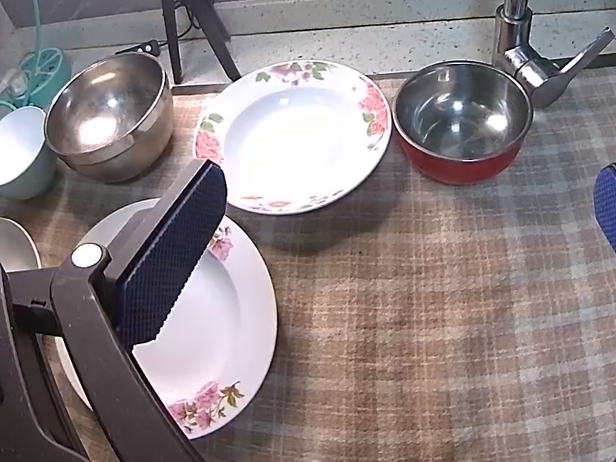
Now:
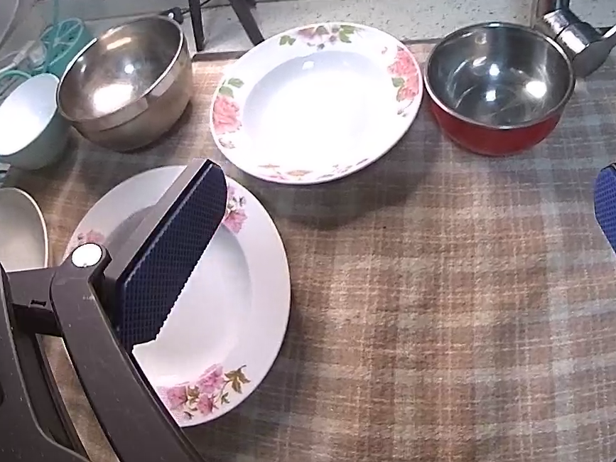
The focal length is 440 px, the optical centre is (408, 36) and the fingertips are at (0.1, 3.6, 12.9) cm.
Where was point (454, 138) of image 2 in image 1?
[421, 169]
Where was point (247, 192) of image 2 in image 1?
[232, 222]
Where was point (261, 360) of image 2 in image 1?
[252, 376]
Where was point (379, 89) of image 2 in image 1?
[351, 124]
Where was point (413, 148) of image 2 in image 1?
[384, 179]
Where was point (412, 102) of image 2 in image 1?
[382, 137]
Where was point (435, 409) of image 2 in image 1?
[415, 415]
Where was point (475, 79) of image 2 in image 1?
[440, 114]
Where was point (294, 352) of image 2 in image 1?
[282, 368]
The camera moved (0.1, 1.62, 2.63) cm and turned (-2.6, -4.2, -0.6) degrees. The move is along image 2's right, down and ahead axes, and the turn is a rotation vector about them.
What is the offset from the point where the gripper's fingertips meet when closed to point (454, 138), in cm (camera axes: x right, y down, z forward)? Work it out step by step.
Match in image 1: (421, 169)
Lens distortion: too large to triangulate
Depth by eye ≈ 32.0 cm
Right of the camera ≈ 3.4 cm
Down from the camera ≈ 7.6 cm
Offset = (right, down, depth) - fingertips = (3.4, 7.6, 32.0) - (0.1, 3.6, 12.9) = (3.3, 4.0, 19.1) cm
Between the fingers? no
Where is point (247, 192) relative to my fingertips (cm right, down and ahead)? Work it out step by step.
Match in image 1: (232, 222)
Lens distortion: too large to triangulate
Depth by eye ≈ 28.8 cm
Right of the camera ≈ -11.6 cm
Down from the camera ≈ 11.2 cm
Offset = (right, down, depth) - fingertips = (-11.6, 11.2, 28.8) - (0.1, 3.6, 12.9) = (-11.7, 7.6, 15.9) cm
Between the fingers? no
